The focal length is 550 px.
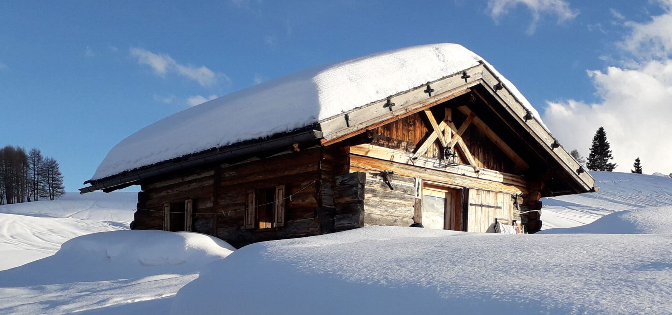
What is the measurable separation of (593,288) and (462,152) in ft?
28.8

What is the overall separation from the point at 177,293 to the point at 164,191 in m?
8.56

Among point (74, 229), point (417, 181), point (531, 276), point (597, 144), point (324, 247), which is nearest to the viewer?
point (531, 276)

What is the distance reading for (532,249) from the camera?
406 cm

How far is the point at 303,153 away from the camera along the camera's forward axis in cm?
994

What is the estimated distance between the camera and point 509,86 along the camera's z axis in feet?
37.0

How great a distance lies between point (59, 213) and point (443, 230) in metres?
44.5

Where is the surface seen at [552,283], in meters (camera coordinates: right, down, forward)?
(1.20, 0.70, 3.05)

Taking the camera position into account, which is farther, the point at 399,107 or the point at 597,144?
the point at 597,144

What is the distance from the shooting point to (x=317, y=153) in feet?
31.6

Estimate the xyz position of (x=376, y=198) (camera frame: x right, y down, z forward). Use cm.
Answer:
(72, 74, 971)

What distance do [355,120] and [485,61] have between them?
12.3 ft

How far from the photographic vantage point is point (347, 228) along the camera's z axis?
30.5 feet

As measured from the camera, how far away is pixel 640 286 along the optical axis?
2.81 metres

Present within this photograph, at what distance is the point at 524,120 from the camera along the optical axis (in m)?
11.1

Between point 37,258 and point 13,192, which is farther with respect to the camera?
point 13,192

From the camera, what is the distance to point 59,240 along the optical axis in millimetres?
23609

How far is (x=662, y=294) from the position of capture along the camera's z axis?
2.65 m

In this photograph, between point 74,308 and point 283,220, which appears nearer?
point 74,308

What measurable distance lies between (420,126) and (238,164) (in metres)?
3.79

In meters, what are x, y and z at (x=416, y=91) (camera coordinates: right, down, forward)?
(1.40, -1.15, 9.52)

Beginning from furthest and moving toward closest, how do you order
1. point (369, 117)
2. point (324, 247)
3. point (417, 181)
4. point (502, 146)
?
point (502, 146), point (417, 181), point (369, 117), point (324, 247)

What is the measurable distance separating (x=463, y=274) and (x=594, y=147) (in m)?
62.9
